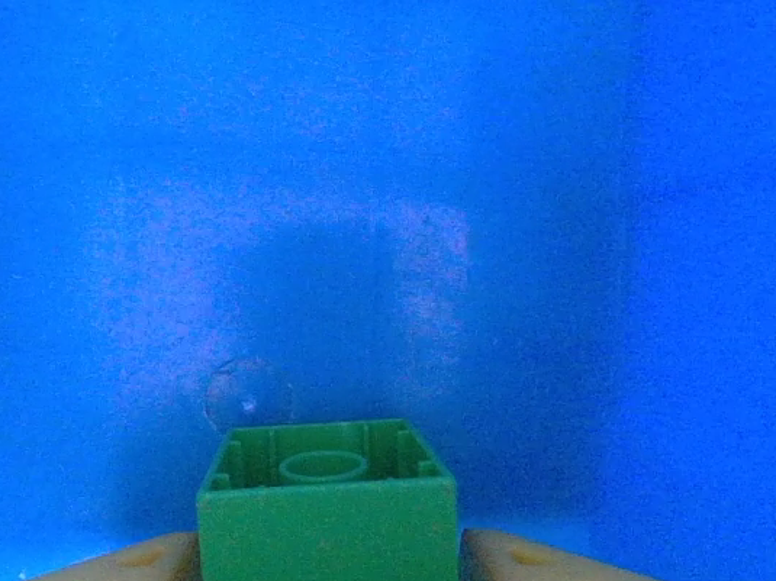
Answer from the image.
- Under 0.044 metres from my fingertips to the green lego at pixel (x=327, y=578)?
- yes
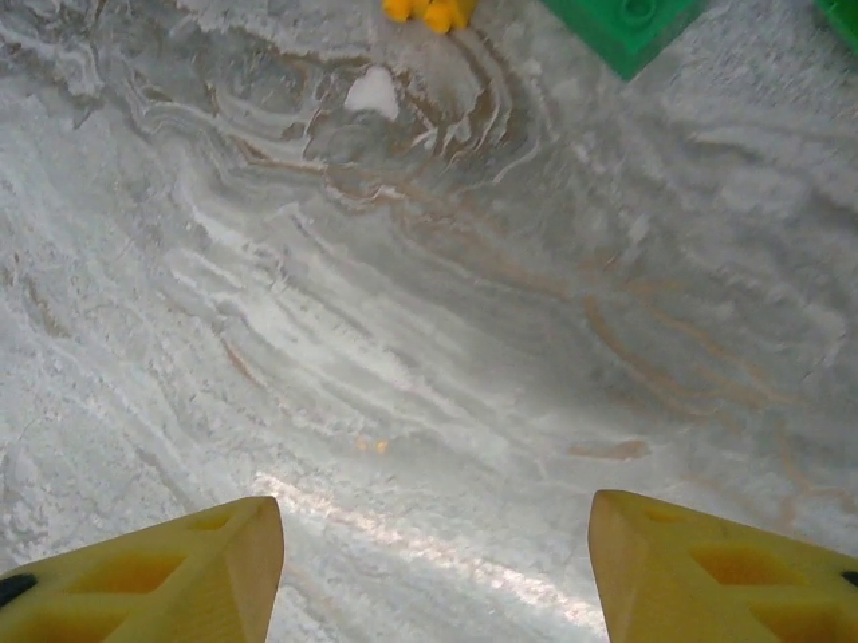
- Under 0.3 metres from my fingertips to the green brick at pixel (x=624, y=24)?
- yes
